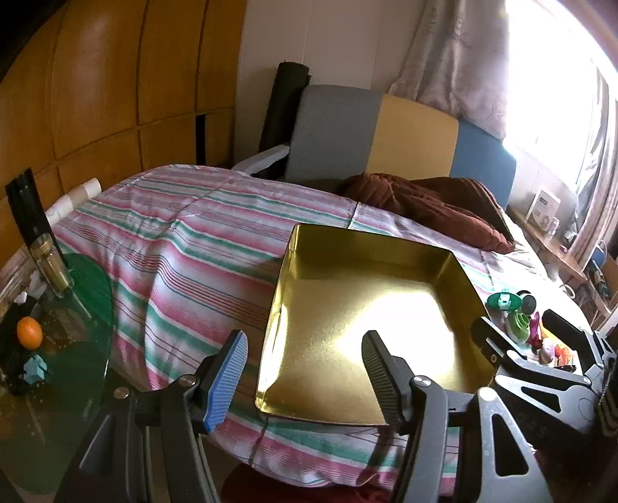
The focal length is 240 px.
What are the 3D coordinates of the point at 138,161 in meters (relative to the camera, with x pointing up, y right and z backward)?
(0.447, -0.680, -0.724)

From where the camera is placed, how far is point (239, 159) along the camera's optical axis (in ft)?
4.727

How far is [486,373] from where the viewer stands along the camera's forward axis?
217 millimetres

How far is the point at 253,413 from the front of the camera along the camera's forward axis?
0.194 meters

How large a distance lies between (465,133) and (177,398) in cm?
124.3

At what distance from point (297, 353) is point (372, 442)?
0.417ft

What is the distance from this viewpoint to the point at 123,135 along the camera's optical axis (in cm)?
59.3

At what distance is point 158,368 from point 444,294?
42.2 cm

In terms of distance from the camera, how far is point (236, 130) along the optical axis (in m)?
1.322

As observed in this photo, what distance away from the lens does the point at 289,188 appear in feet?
1.926

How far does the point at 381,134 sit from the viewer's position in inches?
34.87

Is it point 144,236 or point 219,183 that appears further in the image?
point 219,183

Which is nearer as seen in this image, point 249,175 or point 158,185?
point 158,185

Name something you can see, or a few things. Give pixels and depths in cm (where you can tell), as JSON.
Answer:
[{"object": "bottle", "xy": [50, 258]}, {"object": "empty gold metal tin", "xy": [460, 274], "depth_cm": 31.8}, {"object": "green glass side table", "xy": [76, 348]}]

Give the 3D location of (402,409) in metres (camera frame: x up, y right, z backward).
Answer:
(-0.046, 0.033, -0.064)

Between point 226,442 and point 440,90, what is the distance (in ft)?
4.472

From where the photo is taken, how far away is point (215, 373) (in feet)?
0.260

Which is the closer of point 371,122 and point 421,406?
point 421,406
